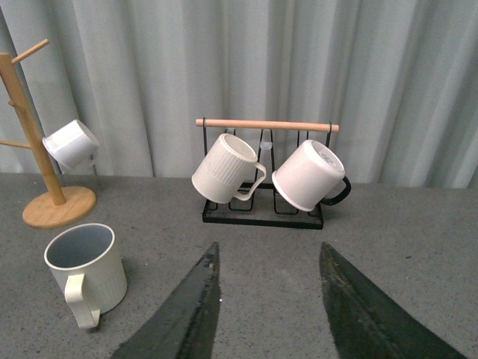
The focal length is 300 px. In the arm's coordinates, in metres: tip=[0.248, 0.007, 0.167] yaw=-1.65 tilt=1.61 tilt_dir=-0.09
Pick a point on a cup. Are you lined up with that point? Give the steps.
Cup: at (101, 287)
Where the gripper would land if it went straight down: below the image
Gap right in the image ≈ -0.184 m
Gap up in the image ≈ 0.187 m
Image right, in the arm's axes = (cos(yaw), sin(yaw)) = (cos(-1.65), sin(-1.65)) = (-0.079, -0.997)
Image up, in the arm's axes = (-sin(yaw), cos(yaw)) = (0.997, -0.079)
Move = gap right × image right + gap up × image up = -0.184 × (-0.079, -0.997) + 0.187 × (0.997, -0.079) = (0.201, 0.169) m
Target = tip + move = (0.248, 0.007) + (0.201, 0.169) = (0.449, 0.176) m
Distance to move = √(0.201² + 0.169²) = 0.263 m
Lined up (within 0.02 m)? 0.263 ≥ 0.02, so no
